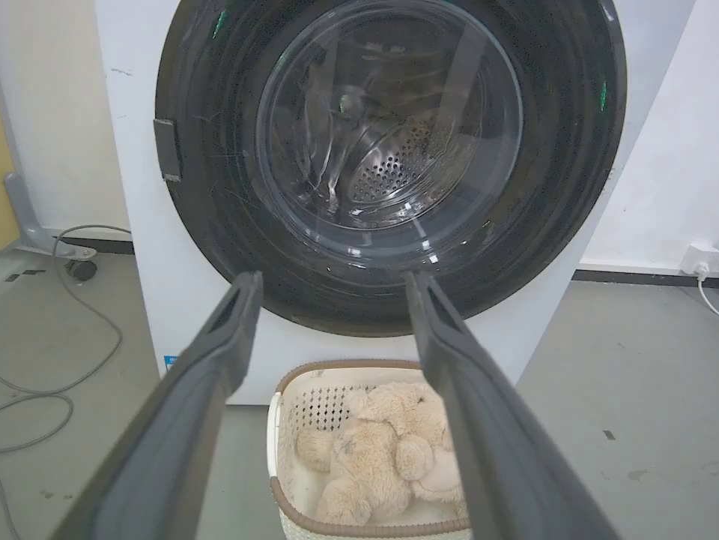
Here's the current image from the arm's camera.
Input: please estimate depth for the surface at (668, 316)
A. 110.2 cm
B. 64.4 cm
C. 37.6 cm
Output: A
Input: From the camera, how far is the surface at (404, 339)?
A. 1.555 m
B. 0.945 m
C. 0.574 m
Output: C
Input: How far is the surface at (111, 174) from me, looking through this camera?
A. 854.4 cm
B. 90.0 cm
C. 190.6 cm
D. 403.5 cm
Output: B
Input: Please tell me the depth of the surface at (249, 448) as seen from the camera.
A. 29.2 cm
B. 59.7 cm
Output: B
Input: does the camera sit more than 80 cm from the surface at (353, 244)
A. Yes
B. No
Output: B
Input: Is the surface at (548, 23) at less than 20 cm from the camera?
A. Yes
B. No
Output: B
